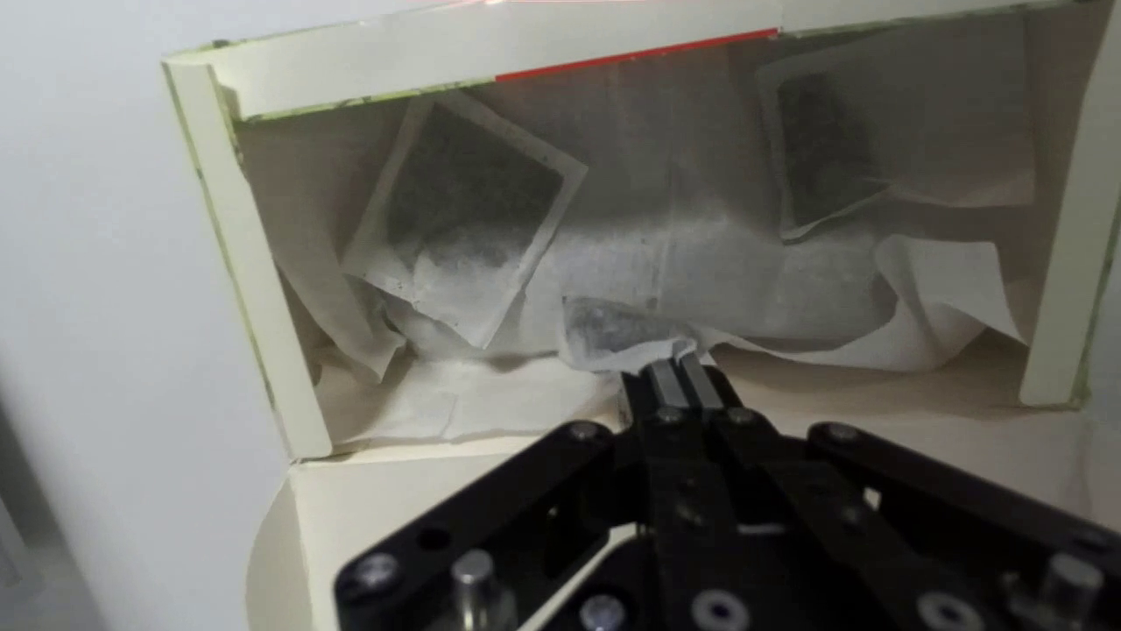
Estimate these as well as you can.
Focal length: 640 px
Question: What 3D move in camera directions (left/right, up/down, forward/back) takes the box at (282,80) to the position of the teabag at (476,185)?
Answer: right: 4.2 cm, down: 1.5 cm and forward: 5.5 cm

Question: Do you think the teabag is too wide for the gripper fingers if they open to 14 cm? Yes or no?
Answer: no

